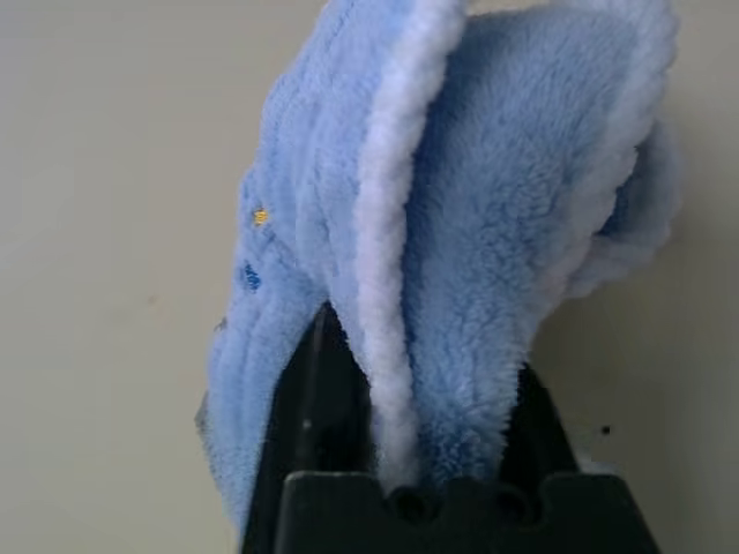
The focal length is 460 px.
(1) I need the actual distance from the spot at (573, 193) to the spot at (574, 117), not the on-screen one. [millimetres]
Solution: About 12 millimetres.
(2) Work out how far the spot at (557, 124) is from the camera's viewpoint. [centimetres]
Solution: About 7.3 centimetres.
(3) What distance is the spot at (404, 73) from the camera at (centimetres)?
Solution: About 7.1 centimetres.
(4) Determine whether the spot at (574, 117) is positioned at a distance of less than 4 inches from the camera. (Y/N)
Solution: Y.
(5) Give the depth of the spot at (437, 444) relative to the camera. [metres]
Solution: About 0.077 metres.
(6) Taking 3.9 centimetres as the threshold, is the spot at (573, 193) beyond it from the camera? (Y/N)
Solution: Y.
